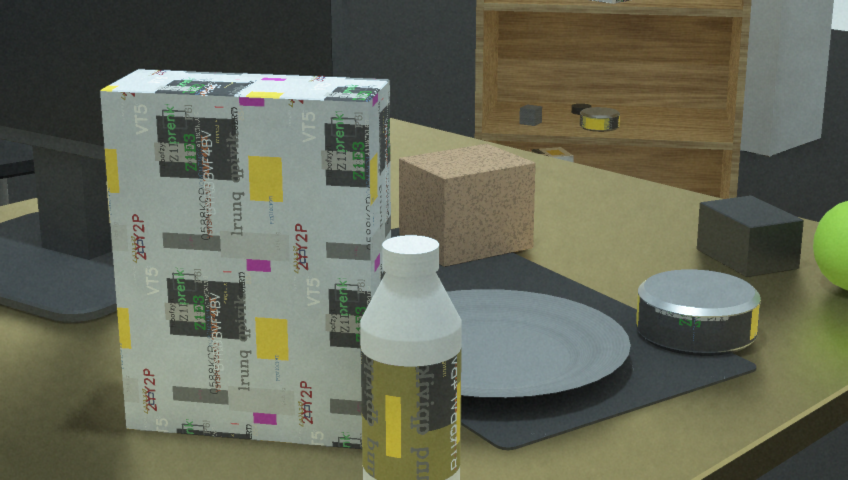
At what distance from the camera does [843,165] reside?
3740mm

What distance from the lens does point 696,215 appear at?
1.252 m

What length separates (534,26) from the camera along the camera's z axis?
3126 millimetres

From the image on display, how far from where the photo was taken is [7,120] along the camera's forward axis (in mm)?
1103

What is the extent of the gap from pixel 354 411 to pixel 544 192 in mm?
548

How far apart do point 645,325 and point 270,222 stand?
309mm

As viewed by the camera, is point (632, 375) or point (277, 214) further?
point (632, 375)

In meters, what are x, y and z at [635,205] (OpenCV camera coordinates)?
(0.196, -0.032, 1.280)

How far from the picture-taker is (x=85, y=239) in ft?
3.627

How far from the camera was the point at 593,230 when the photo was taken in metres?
1.211

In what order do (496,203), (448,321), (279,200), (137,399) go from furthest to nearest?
(496,203), (137,399), (279,200), (448,321)

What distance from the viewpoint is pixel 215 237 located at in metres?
0.795

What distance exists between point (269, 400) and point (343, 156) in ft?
0.526

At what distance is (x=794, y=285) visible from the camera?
1.083 m

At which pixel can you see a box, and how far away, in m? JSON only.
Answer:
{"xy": [468, 201], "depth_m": 1.111}

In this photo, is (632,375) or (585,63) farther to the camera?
(585,63)

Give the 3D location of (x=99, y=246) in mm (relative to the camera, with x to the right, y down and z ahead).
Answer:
(-262, 5, 1117)

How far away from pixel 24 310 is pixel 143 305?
247 millimetres
